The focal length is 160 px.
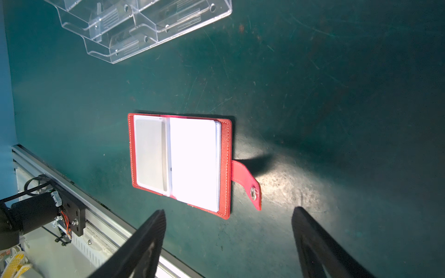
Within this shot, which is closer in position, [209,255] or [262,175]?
[262,175]

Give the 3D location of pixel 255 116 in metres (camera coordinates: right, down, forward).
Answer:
(0.033, -0.016, 0.153)

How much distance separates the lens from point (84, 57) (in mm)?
269

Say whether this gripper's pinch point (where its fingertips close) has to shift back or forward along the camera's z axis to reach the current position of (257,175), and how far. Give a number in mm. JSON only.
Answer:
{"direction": "forward", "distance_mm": 64}

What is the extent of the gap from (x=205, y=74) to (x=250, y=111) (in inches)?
2.52

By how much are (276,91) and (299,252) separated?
11.3cm

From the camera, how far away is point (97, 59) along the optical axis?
253 millimetres

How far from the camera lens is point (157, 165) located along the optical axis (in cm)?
20.9

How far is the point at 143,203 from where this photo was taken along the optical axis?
244 mm

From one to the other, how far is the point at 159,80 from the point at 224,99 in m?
0.095

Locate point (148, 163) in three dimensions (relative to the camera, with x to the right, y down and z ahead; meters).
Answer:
(-0.101, 0.039, 0.216)

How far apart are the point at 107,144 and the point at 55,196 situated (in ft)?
0.742

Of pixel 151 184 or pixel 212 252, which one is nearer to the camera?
pixel 212 252

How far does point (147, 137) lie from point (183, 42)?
12.0cm

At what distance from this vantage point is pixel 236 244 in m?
0.179

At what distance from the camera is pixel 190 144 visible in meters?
0.181

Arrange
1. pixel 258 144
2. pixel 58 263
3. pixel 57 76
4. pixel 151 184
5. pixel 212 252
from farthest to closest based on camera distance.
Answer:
pixel 58 263 > pixel 57 76 > pixel 151 184 > pixel 212 252 > pixel 258 144

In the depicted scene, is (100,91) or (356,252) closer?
(356,252)

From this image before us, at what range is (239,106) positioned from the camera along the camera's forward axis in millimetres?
159

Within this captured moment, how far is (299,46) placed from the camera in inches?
5.16

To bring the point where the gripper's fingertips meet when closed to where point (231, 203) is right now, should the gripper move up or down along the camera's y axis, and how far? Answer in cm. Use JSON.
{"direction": "down", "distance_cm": 2.3}

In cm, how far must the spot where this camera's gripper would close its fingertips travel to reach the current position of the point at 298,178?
8.5

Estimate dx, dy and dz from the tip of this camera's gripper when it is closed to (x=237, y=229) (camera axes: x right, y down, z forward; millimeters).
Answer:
(18, 49, 81)

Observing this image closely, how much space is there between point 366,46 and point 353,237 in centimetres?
14.0

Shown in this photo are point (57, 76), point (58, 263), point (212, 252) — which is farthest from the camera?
point (58, 263)

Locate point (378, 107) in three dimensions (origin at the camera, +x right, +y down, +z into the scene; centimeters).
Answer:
(11.5, -1.8, 11.4)

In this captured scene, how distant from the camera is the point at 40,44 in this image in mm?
334
